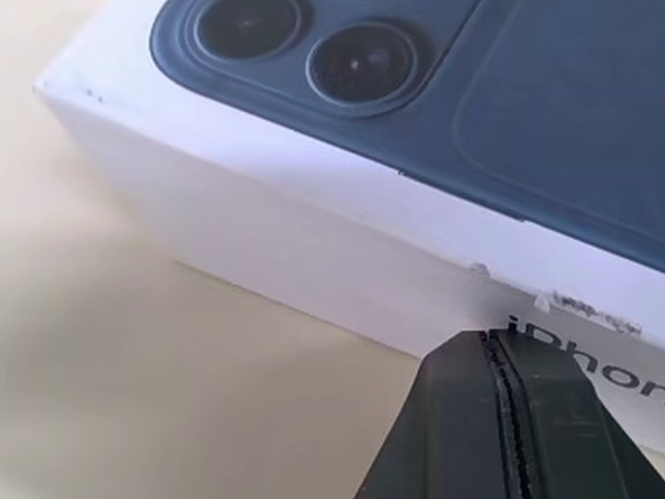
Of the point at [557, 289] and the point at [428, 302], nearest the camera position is the point at [557, 289].
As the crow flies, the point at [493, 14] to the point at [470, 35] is 0.5 cm.
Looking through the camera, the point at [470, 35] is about 10.0 cm away.
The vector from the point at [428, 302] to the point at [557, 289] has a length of 2.4 cm.
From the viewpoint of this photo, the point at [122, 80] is 10.3 cm away.
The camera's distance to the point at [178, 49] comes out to 10.6 cm.
